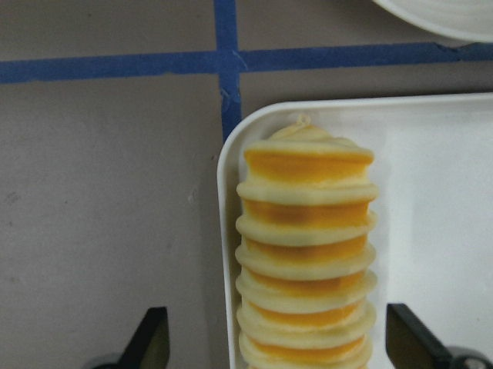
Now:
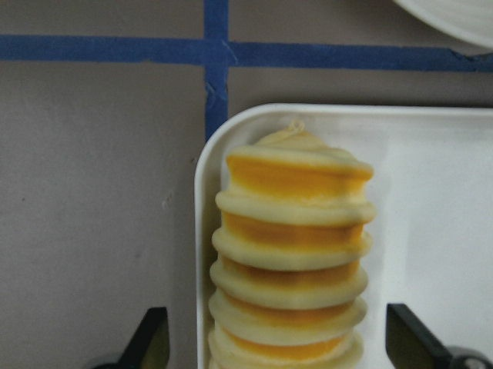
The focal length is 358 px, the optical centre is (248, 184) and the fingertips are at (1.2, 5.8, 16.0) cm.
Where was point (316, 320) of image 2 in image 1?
[332, 289]
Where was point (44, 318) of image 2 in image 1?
[88, 308]
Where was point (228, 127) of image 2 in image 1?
[243, 127]
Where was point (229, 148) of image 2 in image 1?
[245, 145]
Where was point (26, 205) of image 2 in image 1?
[69, 207]
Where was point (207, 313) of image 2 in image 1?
[234, 292]
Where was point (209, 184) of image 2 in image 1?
[230, 178]
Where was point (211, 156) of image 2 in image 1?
[230, 153]
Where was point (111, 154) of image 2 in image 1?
[141, 157]
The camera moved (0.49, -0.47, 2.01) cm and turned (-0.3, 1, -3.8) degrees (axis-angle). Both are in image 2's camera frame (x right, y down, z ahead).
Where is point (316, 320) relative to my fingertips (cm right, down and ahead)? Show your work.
Same point in image 1: (332, 289)
Lens distortion: small
Corrected for the turn = (332, 289) rotated by (0.3, -1, 3.8) degrees = (318, 292)
Parallax in y = 292 - 320 = -28 px
Pixels from centre = 292 - 184 = 108 px
Depth = (focal length · move down - pixels from centre · move ahead) / parallax = (358 · (-0.47) - 108 · 2.01) / (-28) = (-168.26 - 217.08) / (-28) = -385.34 / (-28) = 13.8 cm
Right of the camera = (x - centre x) · depth / focal length = (316 - 248) · 13.8 / 358 = 2.6 cm
Down from the camera = (y - centre y) · depth / focal length = (320 - 184) · 13.8 / 358 = 5.2 cm
From the fingertips = (right, down, depth) - fingertips = (2.6, 5.2, 13.8) - (1.2, 5.8, 16.0) = (1.4, -0.6, -2.2) cm
Between the fingers? yes
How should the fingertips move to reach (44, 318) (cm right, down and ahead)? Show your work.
Same point in image 1: (88, 308)
Lens distortion: small
Corrected for the turn = (88, 308) rotated by (0.3, -1, 3.8) degrees = (73, 296)
Parallax in x = 73 - 44 = 29 px
Pixels from centre = 73 - 248 = -175 px
Depth = (focal length · move right - pixels from centre · move ahead) / parallax = (358 · 0.49 - (-175) · 2.01) / 29 = (175.42 - (-351.75)) / 29 = 527.17 / 29 = 18.2 cm
Right of the camera = (x - centre x) · depth / focal length = (44 - 248) · 18.2 / 358 = -10.4 cm
Down from the camera = (y - centre y) · depth / focal length = (318 - 184) · 18.2 / 358 = 6.8 cm
From the fingertips = (right, down, depth) - fingertips = (-10.4, 6.8, 18.2) - (1.2, 5.8, 16.0) = (-11.6, 1.0, 2.2) cm
Between the fingers? no
